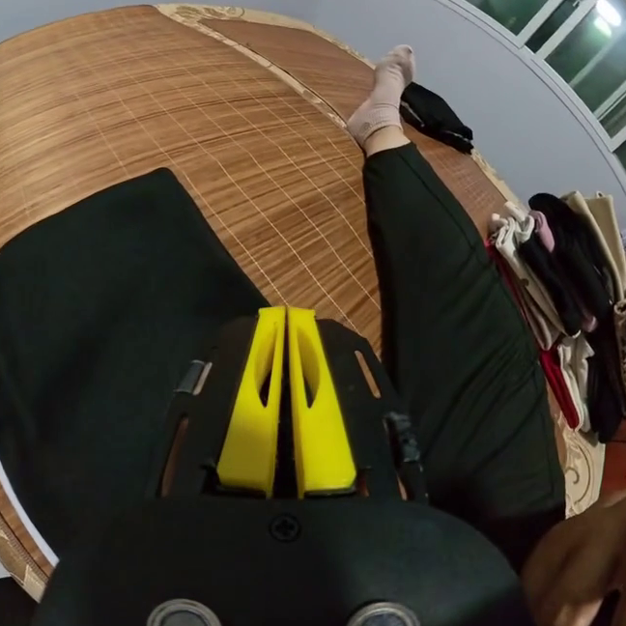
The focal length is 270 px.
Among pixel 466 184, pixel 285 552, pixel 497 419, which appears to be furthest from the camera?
pixel 466 184

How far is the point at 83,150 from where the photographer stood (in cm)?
29.5

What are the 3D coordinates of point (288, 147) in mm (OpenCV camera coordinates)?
(-43, -332, 488)

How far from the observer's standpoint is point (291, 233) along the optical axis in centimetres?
40.9

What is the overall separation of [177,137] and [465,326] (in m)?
0.55

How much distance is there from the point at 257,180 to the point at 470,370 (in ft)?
1.40

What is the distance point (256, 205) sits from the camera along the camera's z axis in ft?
1.31

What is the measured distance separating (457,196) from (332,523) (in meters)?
0.96

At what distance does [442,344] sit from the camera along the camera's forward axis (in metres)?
0.33

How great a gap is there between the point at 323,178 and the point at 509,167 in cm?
129.5

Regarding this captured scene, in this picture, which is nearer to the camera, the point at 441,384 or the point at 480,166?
the point at 441,384

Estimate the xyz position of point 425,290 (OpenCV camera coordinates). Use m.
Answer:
(0.165, -0.033, 0.381)

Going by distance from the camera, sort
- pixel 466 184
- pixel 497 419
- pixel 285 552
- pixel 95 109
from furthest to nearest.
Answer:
pixel 466 184 > pixel 95 109 > pixel 497 419 > pixel 285 552

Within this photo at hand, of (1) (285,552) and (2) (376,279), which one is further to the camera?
(2) (376,279)

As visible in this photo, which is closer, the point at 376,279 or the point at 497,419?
the point at 497,419

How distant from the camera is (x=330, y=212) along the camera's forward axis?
0.47m

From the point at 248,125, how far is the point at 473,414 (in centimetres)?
62.1

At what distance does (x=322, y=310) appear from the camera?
0.38m

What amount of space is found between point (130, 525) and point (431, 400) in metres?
0.33

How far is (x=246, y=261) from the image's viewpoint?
1.175ft

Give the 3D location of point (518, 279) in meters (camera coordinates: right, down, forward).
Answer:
(0.506, -0.081, 0.564)

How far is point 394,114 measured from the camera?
533 mm

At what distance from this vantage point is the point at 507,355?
11.58 inches
